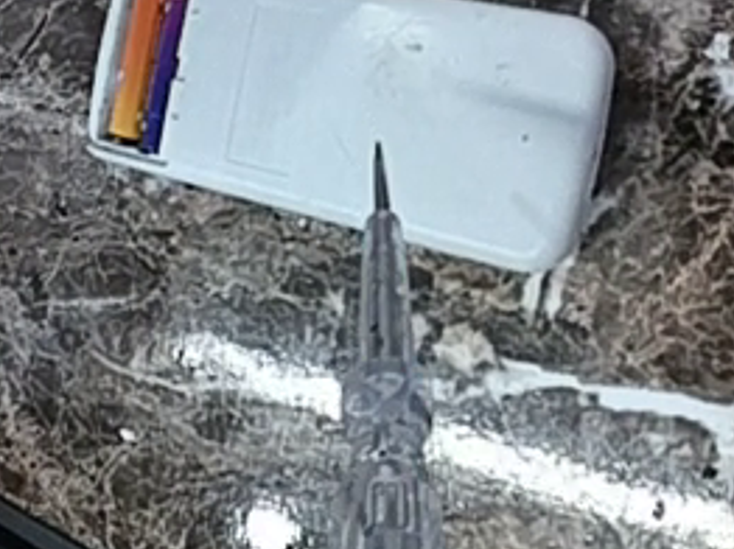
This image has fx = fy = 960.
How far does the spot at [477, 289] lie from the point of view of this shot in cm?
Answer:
~21.7 cm
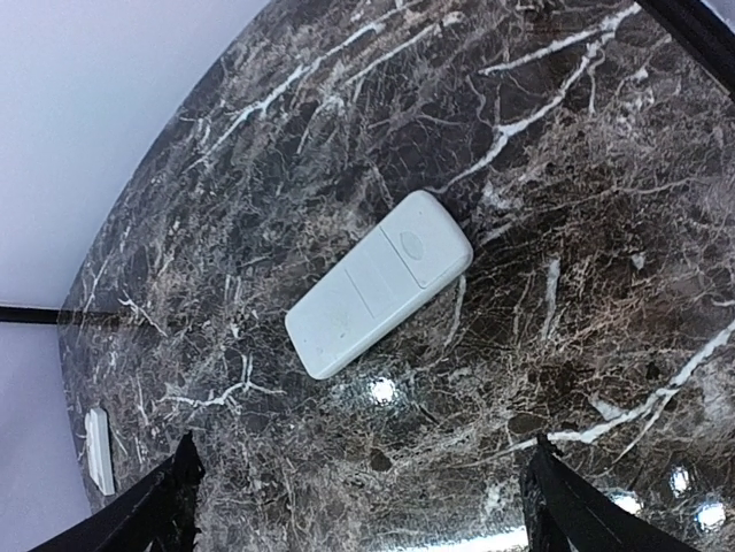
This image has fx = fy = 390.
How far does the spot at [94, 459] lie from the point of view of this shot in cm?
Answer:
~51.4 cm
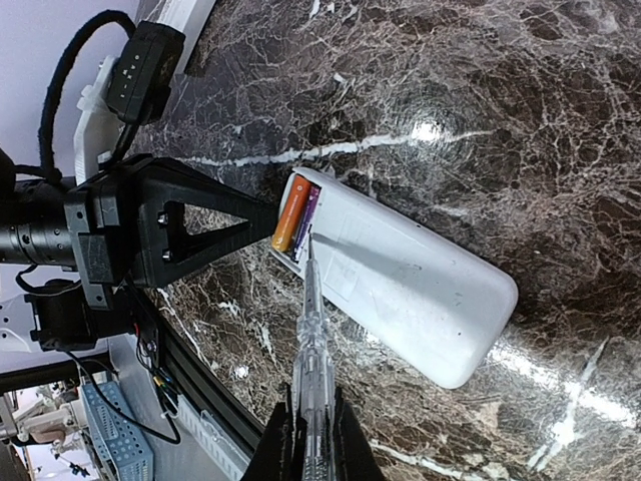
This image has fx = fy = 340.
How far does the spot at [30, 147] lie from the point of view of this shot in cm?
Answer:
~40.9 cm
